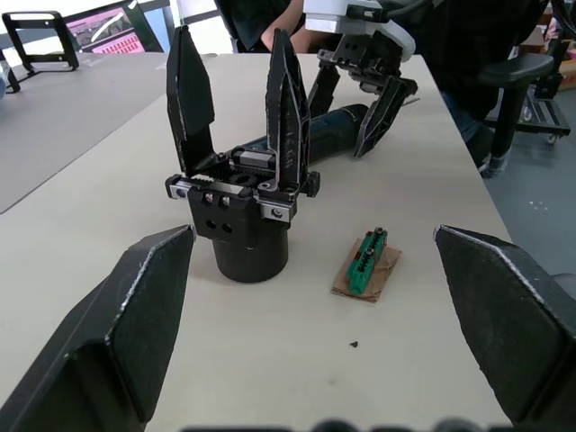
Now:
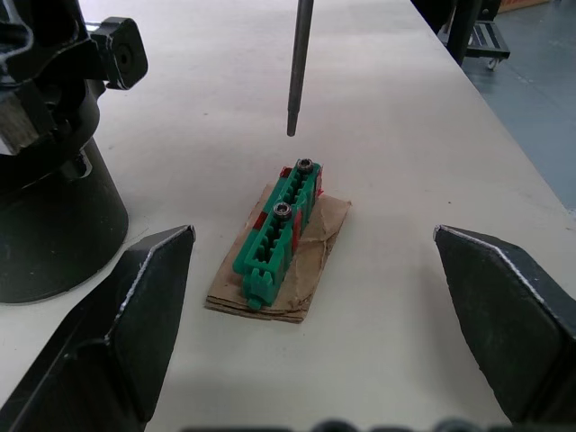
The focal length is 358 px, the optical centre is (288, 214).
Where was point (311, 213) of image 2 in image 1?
[381, 255]
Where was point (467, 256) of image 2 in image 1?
on the gripper
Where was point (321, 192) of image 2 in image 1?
[386, 245]
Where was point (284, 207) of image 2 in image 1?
[370, 249]
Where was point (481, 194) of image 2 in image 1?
hidden
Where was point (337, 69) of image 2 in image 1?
[397, 170]
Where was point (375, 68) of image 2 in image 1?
[422, 171]
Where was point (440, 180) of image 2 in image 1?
hidden
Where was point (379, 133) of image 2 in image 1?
[421, 214]
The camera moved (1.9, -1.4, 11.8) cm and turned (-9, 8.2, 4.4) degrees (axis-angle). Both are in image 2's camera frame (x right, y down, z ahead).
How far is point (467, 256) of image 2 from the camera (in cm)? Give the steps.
In image 1: it moves with the camera, so can't triangulate
Depth by eye ≈ 8.4 cm
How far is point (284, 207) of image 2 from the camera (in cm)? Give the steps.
In image 1: (370, 249)
Lens distortion: small
Corrected for the turn = (370, 249) rotated by (9, -8.2, -4.4) degrees = (318, 188)
Shift in x = 318 - 284 = 34 px
Pixels from centre = 318 - 288 = 30 px
Depth = (focal length × move right - pixels from centre × move ahead) / shift = (358 × 1.9 - 30 × 11.8) / 34 = (680.2 - 354) / 34 = 326.2 / 34 = 9.6 cm
